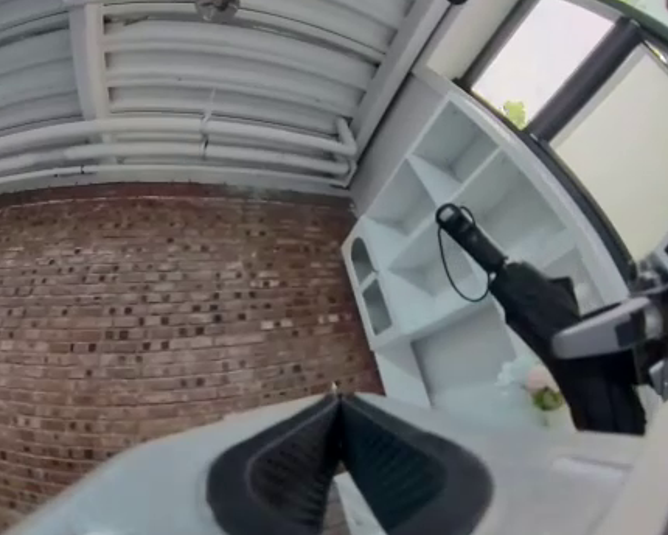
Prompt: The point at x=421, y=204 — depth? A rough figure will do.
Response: 114 cm

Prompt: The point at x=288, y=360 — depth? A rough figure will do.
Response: 105 cm

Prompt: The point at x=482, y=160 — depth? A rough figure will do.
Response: 83 cm

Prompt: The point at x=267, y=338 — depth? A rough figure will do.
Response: 107 cm

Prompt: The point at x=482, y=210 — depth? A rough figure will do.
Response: 80 cm

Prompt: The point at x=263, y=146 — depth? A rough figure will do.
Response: 136 cm

